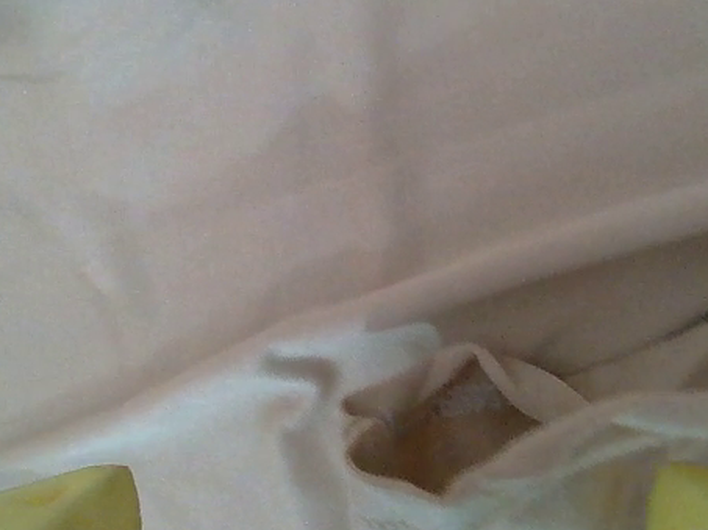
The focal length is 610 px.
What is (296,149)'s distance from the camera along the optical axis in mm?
138

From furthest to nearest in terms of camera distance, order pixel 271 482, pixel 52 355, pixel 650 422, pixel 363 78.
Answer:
pixel 52 355 > pixel 271 482 > pixel 363 78 > pixel 650 422

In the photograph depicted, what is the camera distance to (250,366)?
0.153m

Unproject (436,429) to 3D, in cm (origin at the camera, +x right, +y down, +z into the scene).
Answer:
(1.8, 3.6, 13.3)

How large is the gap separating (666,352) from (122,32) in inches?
5.70

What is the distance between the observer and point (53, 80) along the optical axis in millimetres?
167

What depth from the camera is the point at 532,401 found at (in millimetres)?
118

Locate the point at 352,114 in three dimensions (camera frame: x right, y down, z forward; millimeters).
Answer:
(0, -32, 131)

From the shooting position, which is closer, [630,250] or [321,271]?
[630,250]

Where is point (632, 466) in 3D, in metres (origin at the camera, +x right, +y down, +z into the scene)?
(0.052, 0.037, 0.110)

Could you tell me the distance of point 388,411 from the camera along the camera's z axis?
134mm

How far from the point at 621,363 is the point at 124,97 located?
133 millimetres

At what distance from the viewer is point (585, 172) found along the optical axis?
0.112 meters

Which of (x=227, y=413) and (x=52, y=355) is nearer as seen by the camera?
(x=227, y=413)

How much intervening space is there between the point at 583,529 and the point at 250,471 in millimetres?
84

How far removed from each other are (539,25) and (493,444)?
8.4cm

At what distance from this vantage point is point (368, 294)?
0.446ft

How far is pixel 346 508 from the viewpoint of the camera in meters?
0.148

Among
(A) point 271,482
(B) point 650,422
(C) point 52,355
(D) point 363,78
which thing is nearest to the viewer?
(B) point 650,422

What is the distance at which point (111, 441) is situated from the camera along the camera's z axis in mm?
180

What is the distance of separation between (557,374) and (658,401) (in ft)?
0.083
